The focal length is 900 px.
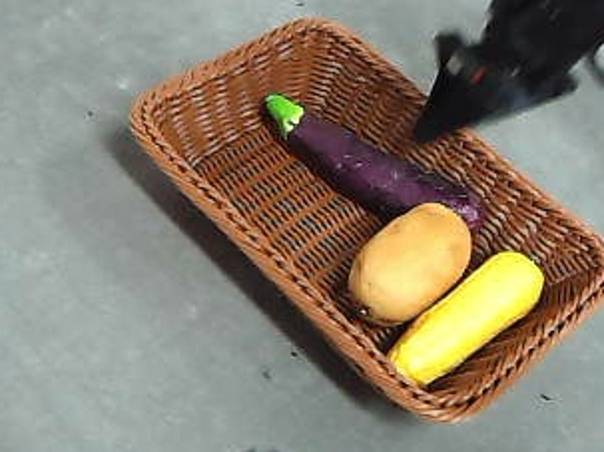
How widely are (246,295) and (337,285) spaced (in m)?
0.061

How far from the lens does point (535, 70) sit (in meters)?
0.530

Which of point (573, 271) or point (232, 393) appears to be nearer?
point (232, 393)

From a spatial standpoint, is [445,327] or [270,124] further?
[270,124]

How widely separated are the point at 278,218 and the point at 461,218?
0.405 ft

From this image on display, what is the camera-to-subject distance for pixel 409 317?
1.841ft

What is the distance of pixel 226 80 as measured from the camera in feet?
2.058

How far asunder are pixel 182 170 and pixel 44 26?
0.781ft

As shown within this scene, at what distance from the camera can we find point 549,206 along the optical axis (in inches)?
23.23

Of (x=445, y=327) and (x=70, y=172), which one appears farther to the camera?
(x=70, y=172)

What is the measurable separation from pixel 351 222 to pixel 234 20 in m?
0.236

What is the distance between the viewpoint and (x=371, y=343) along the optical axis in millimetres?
511

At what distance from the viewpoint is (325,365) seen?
567 mm

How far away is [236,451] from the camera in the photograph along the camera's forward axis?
1.702 ft

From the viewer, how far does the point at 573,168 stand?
2.424ft

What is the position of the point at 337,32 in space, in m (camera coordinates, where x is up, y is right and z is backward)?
(0.138, 0.025, -0.666)

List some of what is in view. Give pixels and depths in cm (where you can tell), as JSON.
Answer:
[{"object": "yellow corn cob", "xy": [467, 317], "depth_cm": 54.4}, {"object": "wicker basket", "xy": [204, 176]}, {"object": "brown-orange potato", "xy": [413, 261], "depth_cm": 55.5}, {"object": "purple eggplant", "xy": [373, 170], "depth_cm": 62.4}]

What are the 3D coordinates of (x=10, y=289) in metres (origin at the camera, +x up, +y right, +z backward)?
(-0.040, -0.183, -0.560)
